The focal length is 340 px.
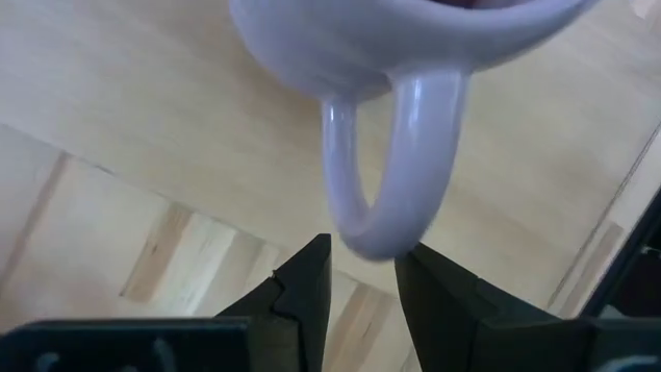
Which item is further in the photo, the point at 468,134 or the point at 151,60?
the point at 468,134

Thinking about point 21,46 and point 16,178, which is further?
point 16,178

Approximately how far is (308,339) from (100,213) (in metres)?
0.173

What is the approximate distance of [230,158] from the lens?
16.2cm

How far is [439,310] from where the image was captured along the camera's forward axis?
0.071 metres

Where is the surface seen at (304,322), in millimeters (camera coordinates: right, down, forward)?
(-5, 24, 60)

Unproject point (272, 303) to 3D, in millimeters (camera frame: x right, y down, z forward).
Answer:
(-11, 22, 63)

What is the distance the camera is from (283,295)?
2.60 inches

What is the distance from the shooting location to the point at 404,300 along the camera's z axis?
94 mm

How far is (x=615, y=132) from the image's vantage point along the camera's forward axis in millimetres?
224

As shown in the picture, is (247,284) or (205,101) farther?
(247,284)

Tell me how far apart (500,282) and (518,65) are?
13.7 centimetres

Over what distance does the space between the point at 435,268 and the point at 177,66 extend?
13.7 cm

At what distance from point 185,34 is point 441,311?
15.0 centimetres

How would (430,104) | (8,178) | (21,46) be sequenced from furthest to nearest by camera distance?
1. (8,178)
2. (21,46)
3. (430,104)

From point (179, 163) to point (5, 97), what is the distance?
69mm

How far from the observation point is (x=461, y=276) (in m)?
0.074

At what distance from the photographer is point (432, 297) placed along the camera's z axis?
7.5cm

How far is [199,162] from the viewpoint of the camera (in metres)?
0.159

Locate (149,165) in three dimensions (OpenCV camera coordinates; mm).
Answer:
(-83, -10, 154)

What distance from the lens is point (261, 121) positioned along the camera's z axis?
16.3cm

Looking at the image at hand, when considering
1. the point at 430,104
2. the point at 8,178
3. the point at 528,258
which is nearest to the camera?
the point at 430,104

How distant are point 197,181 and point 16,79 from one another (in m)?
0.079
